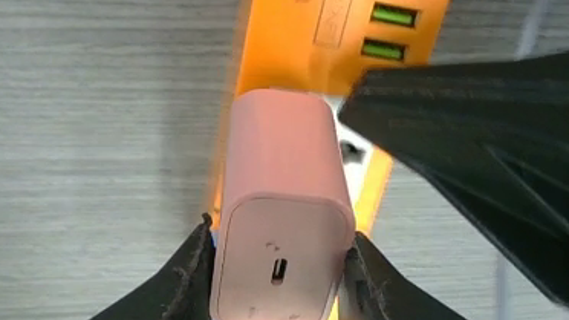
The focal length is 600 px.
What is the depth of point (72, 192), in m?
0.201
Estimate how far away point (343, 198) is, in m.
0.124
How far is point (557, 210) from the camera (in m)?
0.134
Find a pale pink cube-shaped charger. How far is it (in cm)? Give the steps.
Position in the image: (288, 216)
Edges: (222, 207), (354, 221)
Apparent size = sqrt((354 - 222)**2 + (221 - 207)**2) = 133 px
Real size ~ 2.7 cm
Distance from the camera = focal length * real size / apparent size = 600 * 2.7 / 133 = 12.2 cm
